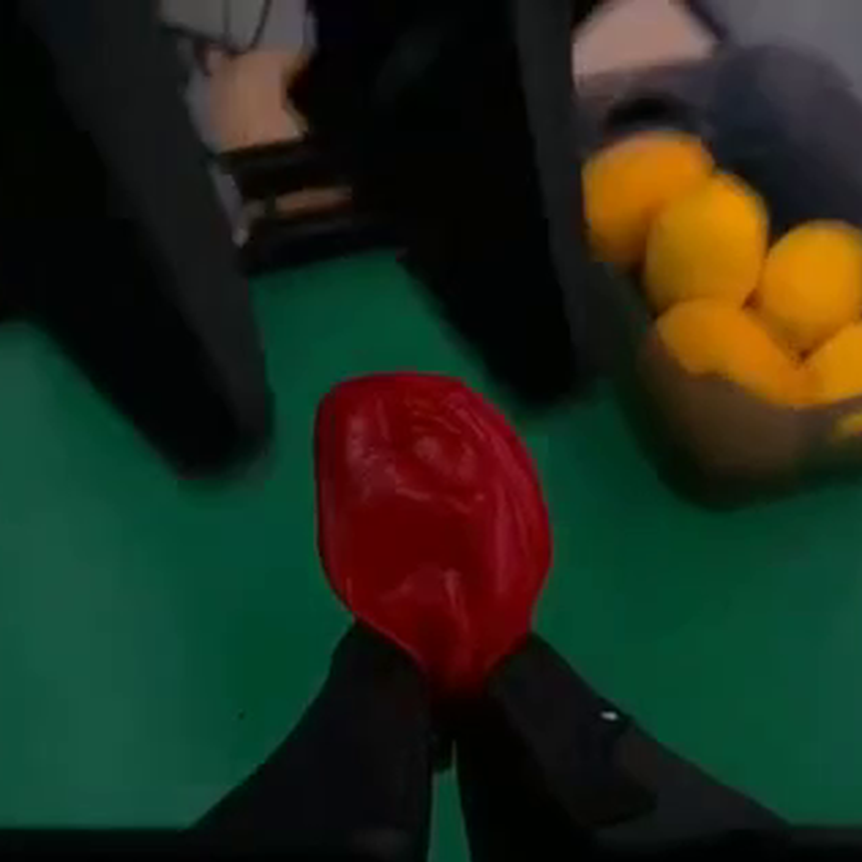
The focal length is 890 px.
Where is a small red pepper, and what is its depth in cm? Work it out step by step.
Location: (435, 533)
Edge pixels: (426, 375), (442, 691)
Size in pixels = √((442 − 426)² + (691 − 375)²) = 316 px
Actual size ≈ 3.4 cm
Depth = focal length × actual size / size in pixels = 890 × 3.4 / 316 = 9.6 cm
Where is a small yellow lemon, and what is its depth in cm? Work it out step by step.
Location: (713, 227)
Edge pixels: (646, 246), (768, 233)
Size in pixels = √((768 − 646)² + (246 − 233)²) = 123 px
Actual size ≈ 5.1 cm
Depth = focal length × actual size / size in pixels = 890 × 5.1 / 123 = 36.9 cm
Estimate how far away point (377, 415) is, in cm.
9.7
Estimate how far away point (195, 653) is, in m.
0.329
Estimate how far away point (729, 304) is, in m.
0.367
